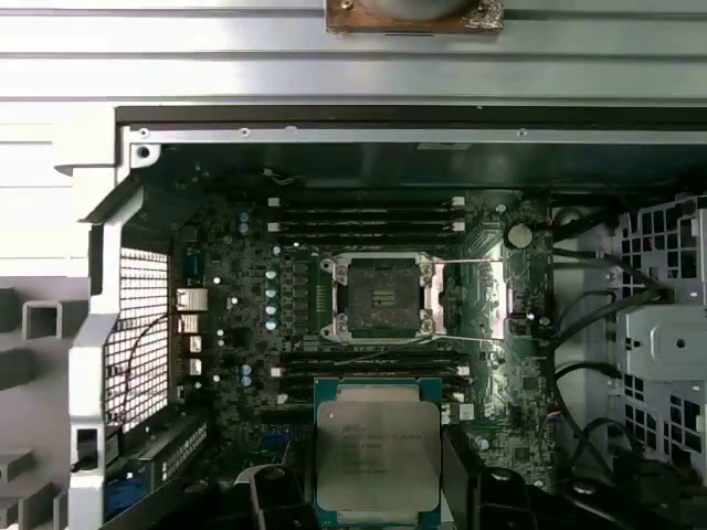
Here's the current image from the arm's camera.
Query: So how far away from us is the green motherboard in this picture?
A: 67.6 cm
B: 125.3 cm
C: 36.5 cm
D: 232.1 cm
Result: C
